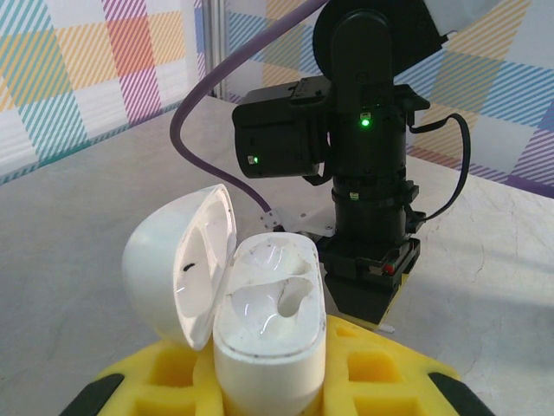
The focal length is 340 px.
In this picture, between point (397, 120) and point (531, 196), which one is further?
point (531, 196)

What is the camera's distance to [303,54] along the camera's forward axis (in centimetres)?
69.1

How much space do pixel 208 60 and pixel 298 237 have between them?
0.78 meters

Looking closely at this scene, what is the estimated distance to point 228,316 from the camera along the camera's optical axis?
0.198 ft

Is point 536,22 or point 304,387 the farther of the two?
point 536,22

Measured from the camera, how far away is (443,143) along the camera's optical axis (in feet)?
2.09

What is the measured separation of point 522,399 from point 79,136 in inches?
26.22

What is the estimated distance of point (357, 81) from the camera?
19.6 centimetres

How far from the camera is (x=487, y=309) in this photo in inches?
13.70

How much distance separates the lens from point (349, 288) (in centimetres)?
27.9

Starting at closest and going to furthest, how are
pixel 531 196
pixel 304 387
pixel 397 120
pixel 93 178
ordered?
pixel 304 387 < pixel 397 120 < pixel 93 178 < pixel 531 196

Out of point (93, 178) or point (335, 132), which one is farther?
point (93, 178)

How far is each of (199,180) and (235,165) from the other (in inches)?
2.74

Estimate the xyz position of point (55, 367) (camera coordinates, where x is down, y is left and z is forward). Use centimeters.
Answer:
(12.9, 17.6, 27.4)

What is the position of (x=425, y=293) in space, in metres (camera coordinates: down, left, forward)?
(0.089, -0.163, 0.359)

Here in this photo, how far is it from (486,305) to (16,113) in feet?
2.11

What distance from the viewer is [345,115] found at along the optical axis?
0.23 metres

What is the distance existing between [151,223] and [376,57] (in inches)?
6.68

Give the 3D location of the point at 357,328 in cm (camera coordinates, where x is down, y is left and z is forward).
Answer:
(2.7, -2.0, 7.7)

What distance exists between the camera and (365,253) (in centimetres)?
25.8

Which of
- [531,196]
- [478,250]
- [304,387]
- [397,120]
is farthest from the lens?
[531,196]

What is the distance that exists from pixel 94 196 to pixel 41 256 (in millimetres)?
113

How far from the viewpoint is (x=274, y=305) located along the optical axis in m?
0.07
